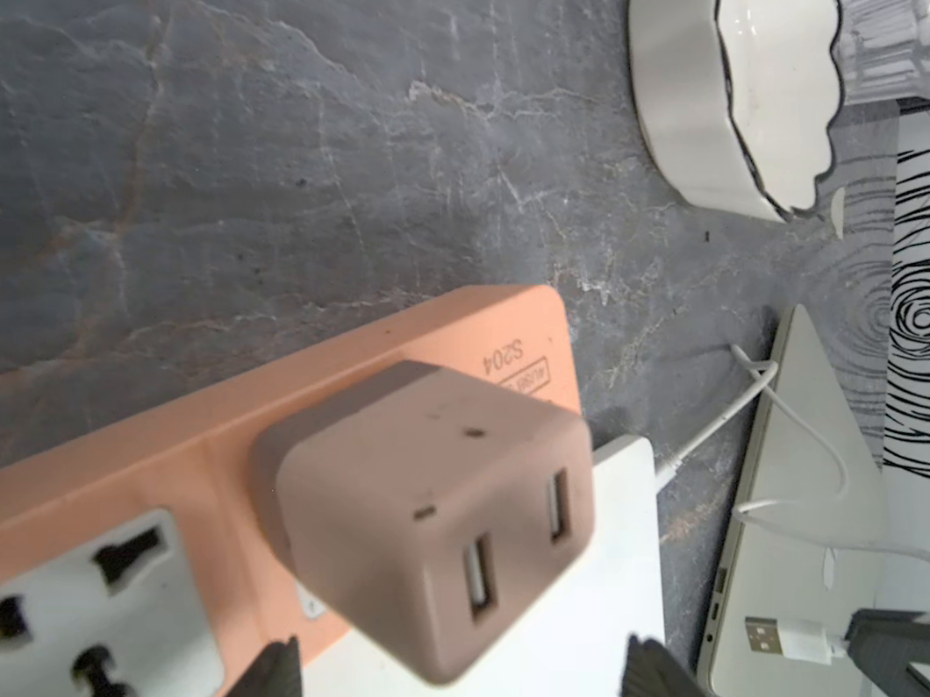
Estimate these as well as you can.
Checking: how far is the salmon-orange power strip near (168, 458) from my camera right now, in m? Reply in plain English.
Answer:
The distance between the lens and the salmon-orange power strip near (168, 458) is 0.097 m.
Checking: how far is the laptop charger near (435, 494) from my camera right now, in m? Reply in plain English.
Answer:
The distance between the lens and the laptop charger near (435, 494) is 0.078 m.
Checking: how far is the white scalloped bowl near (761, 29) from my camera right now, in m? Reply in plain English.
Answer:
The distance between the lens and the white scalloped bowl near (761, 29) is 0.296 m.
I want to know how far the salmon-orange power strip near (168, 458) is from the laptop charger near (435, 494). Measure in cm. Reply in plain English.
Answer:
The distance separating the salmon-orange power strip near (168, 458) and the laptop charger near (435, 494) is roughly 4.8 cm.
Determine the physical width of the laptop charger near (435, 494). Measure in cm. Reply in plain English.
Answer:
The physical width of the laptop charger near (435, 494) comes out to 4.7 cm.
